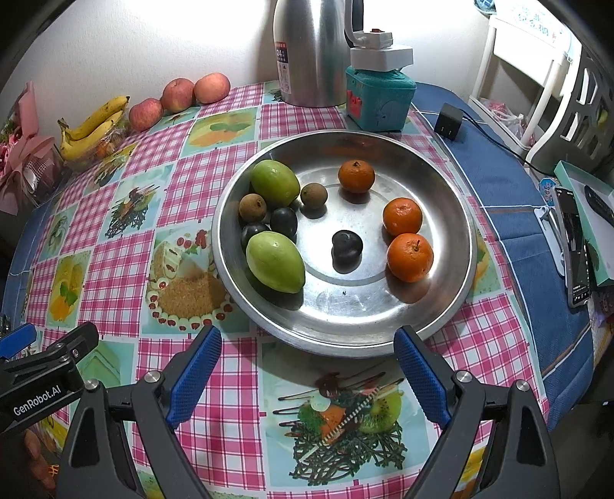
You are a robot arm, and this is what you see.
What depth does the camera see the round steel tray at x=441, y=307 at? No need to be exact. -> 6 inches
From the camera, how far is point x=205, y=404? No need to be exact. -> 6 inches
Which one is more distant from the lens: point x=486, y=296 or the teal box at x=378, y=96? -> the teal box at x=378, y=96
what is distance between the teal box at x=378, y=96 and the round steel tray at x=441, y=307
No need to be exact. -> 10 inches
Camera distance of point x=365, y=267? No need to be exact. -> 8 inches
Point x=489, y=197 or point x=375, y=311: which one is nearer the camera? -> point x=375, y=311
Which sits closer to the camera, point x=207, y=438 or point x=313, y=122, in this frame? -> point x=207, y=438
